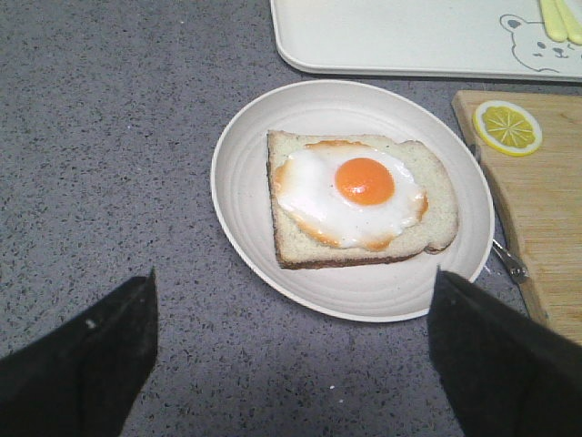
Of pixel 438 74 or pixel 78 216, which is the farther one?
pixel 438 74

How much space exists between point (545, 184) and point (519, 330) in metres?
0.31

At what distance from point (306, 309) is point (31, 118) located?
0.24 meters

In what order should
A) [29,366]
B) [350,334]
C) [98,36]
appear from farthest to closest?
[98,36]
[350,334]
[29,366]

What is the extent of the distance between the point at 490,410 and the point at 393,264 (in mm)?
227

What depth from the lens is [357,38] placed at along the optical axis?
439 millimetres

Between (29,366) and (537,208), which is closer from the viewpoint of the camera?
(29,366)

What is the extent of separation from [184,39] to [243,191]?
0.17m

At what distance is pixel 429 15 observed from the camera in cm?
48.5

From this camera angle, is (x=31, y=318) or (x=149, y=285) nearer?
(x=149, y=285)

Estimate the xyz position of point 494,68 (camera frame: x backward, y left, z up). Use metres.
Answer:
(-0.451, -0.203, 0.130)

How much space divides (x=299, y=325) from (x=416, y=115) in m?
0.19

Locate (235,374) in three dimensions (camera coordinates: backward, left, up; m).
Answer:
(-0.253, 0.032, -0.099)

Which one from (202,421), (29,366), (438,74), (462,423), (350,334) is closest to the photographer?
(29,366)

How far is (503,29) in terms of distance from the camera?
0.49 metres

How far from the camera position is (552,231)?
324 mm

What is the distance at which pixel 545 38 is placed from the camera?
1.605 feet

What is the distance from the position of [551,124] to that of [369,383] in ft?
0.94

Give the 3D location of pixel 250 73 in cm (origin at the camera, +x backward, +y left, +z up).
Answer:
(-39.2, 3.6, 10.9)

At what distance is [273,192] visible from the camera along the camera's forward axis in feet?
0.99

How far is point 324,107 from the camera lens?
36.8 cm

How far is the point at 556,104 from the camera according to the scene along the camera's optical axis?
412 mm

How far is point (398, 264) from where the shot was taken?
0.31m
